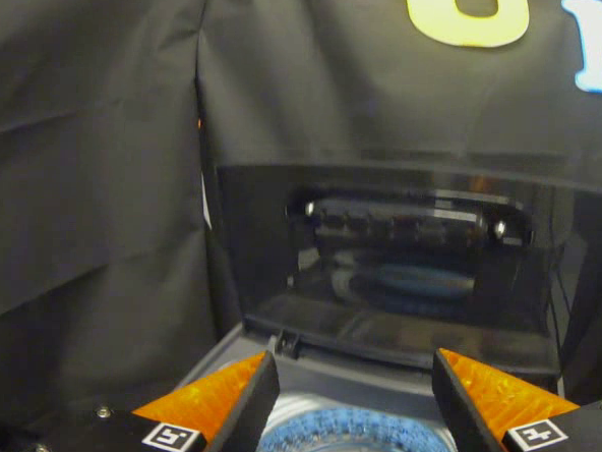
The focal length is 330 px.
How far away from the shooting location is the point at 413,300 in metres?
0.27

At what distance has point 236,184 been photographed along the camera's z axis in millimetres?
313

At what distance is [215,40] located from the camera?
649mm

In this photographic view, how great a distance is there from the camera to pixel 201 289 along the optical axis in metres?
0.75

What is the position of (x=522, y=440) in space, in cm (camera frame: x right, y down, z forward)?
(5.3, 6.5, 5.4)

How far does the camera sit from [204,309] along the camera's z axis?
75.9 centimetres

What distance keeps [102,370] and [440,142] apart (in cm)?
95.9

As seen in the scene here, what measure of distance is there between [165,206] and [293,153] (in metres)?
0.32

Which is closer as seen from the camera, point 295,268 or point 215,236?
point 295,268

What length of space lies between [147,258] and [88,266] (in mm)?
139

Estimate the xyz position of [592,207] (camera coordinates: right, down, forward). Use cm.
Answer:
(20.5, -1.5, 17.0)

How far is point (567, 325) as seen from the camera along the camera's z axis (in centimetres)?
19.9

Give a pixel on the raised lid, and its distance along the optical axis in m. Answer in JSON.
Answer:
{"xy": [414, 247], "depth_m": 0.250}

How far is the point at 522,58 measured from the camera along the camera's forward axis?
1.690 feet

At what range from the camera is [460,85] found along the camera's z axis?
591 mm

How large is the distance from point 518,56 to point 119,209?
36.30 inches

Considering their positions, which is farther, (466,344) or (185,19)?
(185,19)
